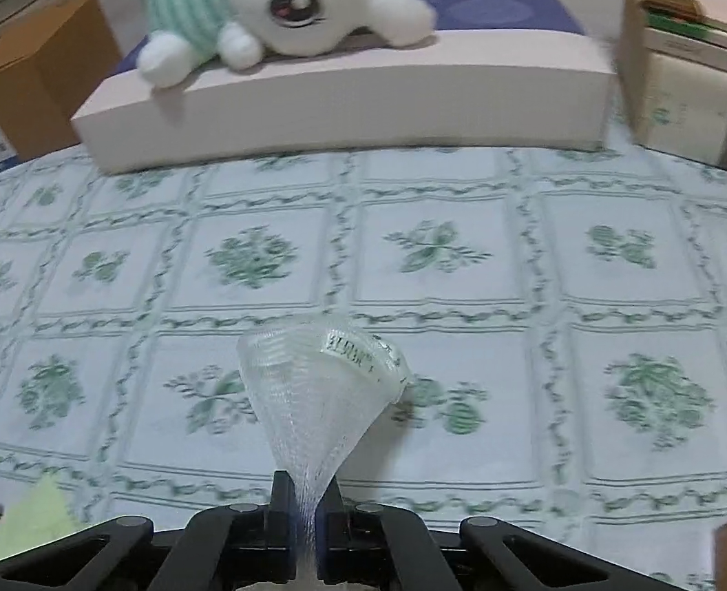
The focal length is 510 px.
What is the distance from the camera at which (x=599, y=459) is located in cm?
18.4

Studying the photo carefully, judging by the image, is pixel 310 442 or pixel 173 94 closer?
pixel 310 442

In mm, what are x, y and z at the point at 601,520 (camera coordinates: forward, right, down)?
(168, 94, 82)

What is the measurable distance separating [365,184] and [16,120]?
1.072 ft

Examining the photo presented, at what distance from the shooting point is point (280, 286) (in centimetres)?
25.8

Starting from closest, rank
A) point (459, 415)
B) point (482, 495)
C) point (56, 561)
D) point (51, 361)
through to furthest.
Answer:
point (56, 561), point (482, 495), point (459, 415), point (51, 361)

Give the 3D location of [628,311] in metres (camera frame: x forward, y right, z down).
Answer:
(0.224, 0.127, 0.004)

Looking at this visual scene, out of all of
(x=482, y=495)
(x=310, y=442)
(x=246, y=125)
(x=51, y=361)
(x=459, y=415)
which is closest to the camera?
(x=310, y=442)

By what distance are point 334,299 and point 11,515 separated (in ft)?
0.643

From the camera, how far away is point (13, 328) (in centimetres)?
26.8

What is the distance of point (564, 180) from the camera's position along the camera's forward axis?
28.1 centimetres

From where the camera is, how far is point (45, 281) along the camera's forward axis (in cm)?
28.9

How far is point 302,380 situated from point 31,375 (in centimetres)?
20.0

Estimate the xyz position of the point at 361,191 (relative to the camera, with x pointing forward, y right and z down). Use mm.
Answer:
(294, -1, -60)

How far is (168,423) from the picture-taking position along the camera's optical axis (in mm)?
217

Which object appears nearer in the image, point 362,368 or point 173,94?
point 362,368

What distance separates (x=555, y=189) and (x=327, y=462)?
221 mm

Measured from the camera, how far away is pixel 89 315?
0.867 feet

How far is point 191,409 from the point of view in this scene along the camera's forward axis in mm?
220

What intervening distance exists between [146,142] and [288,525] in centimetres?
30.7

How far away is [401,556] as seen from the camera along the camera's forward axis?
2.98 inches

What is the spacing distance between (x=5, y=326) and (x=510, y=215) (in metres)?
0.310

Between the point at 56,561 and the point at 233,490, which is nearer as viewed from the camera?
the point at 56,561
